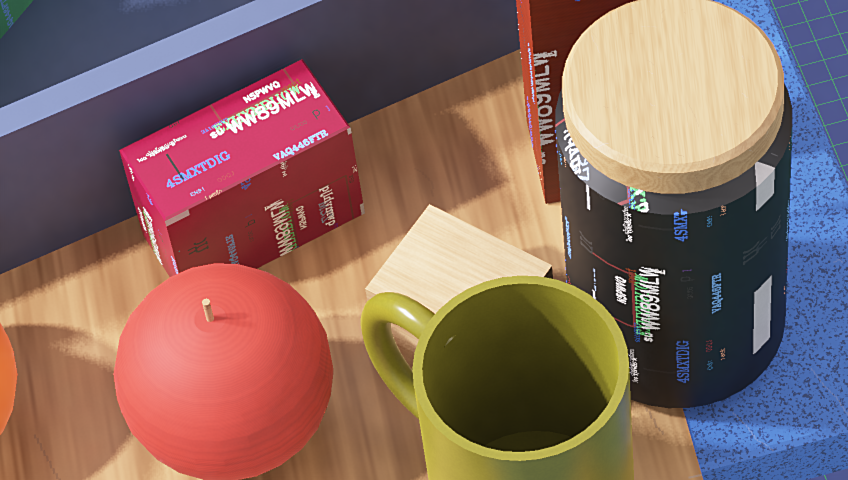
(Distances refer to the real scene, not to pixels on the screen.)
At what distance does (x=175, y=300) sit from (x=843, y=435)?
23.1 cm

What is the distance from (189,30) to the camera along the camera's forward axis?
1060 millimetres

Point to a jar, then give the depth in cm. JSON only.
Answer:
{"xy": [679, 192], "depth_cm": 93.9}

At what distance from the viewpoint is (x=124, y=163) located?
106.4 cm

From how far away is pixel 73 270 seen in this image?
1098mm

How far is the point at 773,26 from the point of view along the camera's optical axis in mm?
1135

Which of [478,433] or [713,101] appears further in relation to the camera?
[478,433]

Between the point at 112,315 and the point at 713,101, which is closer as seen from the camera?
the point at 713,101

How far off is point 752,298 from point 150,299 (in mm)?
198

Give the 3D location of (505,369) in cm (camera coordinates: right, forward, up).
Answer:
(2.7, 100.7, -4.2)

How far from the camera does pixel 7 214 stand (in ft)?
3.528

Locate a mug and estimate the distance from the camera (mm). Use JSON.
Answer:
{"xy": [510, 381], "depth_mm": 1014}

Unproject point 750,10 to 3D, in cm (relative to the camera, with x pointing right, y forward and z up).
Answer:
(12.1, 114.0, 8.5)

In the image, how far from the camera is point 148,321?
3.313ft

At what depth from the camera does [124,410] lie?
3.340 ft

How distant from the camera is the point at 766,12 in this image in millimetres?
1139

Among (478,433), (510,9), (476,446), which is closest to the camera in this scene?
(476,446)

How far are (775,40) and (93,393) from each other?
28.2 centimetres

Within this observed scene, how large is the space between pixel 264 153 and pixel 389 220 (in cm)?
6.7
